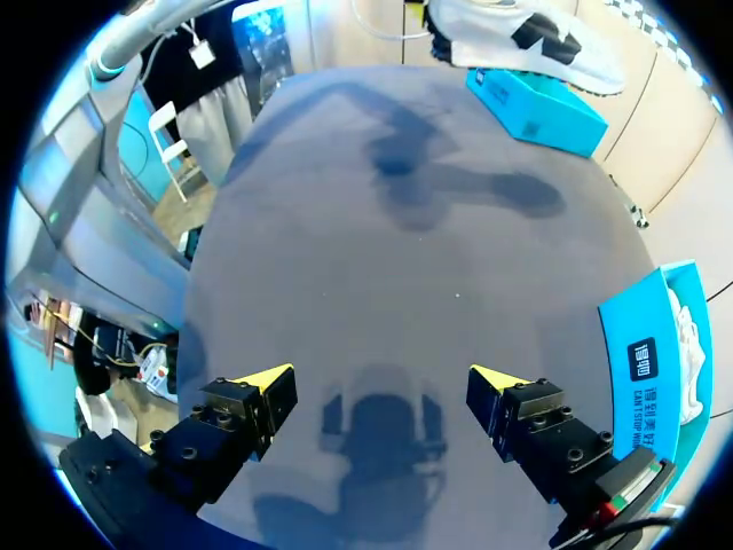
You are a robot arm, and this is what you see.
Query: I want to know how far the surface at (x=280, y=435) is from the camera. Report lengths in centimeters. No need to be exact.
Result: 22
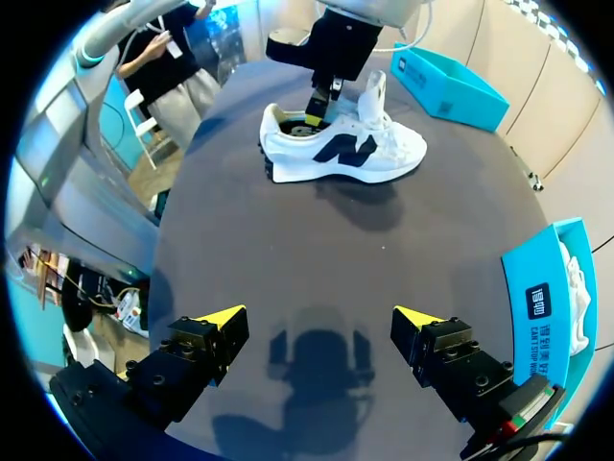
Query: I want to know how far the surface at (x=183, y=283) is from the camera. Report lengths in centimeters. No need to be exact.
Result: 26
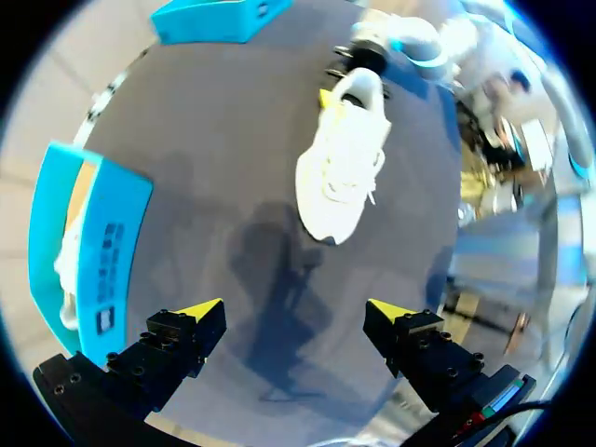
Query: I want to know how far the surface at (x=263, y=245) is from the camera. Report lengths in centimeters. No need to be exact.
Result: 30
